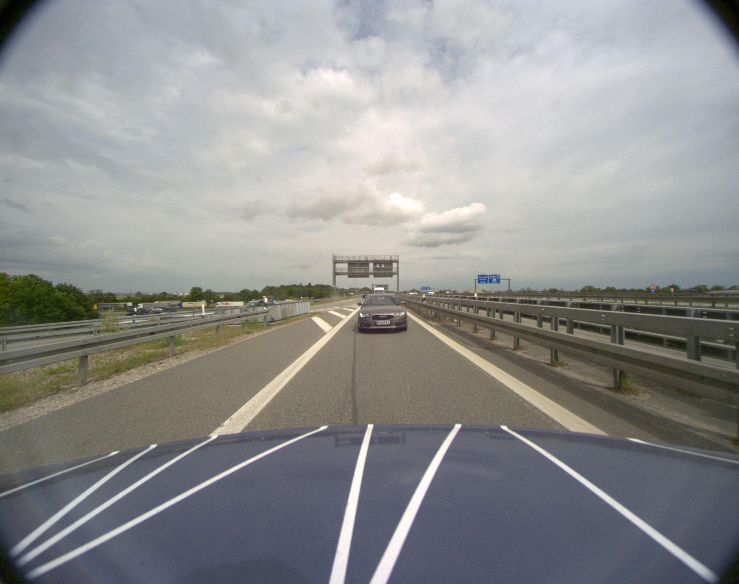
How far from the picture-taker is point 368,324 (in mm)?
10983

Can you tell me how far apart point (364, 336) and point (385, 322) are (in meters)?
1.48

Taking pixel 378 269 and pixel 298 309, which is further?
pixel 378 269

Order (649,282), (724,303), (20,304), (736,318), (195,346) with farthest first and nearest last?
1. (20,304)
2. (649,282)
3. (724,303)
4. (736,318)
5. (195,346)

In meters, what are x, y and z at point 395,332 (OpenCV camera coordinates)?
(1.00, 1.56, 10.80)

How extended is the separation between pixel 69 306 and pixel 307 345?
10233 cm

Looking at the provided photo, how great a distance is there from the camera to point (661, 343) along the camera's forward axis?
2.95m

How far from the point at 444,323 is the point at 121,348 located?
11.7m

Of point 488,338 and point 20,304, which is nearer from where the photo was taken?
point 488,338

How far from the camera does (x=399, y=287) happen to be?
62660mm

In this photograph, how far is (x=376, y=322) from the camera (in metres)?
10.8

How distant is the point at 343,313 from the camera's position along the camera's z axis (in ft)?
65.2

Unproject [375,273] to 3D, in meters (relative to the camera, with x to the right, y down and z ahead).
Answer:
(1.13, -5.24, 64.44)

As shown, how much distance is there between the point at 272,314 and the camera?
43.2 ft

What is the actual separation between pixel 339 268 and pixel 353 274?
4.04 meters

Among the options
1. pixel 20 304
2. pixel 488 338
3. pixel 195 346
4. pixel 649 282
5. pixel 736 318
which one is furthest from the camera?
pixel 20 304

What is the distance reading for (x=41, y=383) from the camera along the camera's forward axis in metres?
5.61

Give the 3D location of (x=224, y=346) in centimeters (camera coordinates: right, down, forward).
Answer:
(-471, 166, 836)

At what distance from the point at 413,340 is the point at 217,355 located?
6043mm

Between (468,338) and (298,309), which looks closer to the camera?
(468,338)

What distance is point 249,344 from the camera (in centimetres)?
891

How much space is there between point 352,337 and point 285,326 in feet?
17.5

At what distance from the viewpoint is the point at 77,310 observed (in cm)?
7644
